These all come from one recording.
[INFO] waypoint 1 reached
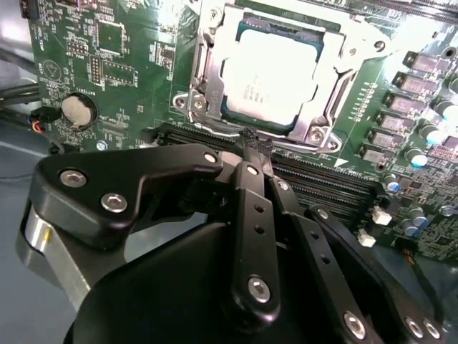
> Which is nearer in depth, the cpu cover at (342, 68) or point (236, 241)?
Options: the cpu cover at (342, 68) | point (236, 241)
point (236, 241)
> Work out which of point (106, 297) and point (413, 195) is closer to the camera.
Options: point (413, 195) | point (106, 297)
point (106, 297)
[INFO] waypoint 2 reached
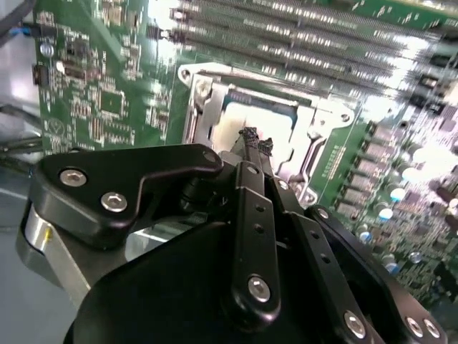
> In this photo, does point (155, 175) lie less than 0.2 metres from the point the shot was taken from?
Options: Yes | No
Yes
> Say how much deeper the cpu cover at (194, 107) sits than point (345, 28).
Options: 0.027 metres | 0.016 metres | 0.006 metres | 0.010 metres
0.027 metres
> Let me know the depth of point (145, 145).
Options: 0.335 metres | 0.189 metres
0.189 metres
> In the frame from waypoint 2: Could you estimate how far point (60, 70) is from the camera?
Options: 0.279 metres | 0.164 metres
0.164 metres
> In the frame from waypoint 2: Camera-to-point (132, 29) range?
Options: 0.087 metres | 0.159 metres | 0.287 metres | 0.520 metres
0.159 metres
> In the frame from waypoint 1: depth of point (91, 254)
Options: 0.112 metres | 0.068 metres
0.068 metres
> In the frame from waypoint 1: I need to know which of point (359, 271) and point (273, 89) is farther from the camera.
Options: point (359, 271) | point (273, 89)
point (273, 89)
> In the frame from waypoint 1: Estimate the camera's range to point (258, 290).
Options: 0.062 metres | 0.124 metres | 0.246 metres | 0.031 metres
0.062 metres
